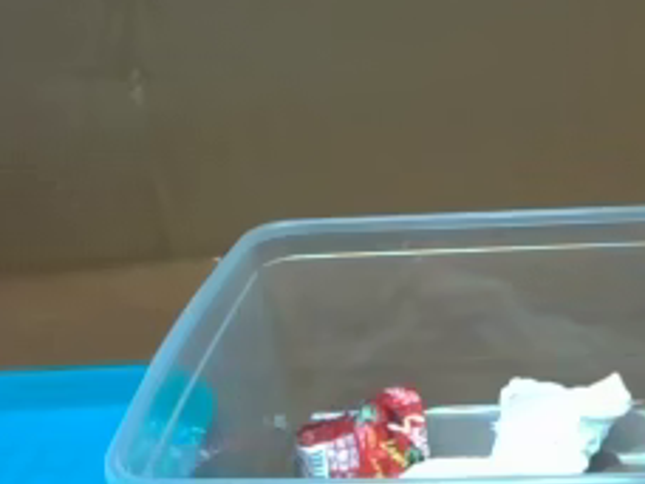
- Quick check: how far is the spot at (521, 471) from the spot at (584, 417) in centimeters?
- The distance is about 3.4 cm.
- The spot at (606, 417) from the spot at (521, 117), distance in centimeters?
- They're about 26.0 cm apart.
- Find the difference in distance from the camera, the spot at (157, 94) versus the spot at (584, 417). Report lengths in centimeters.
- Something like 23.7 cm.
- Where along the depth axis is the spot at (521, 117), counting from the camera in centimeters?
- Close to 57.1 cm.
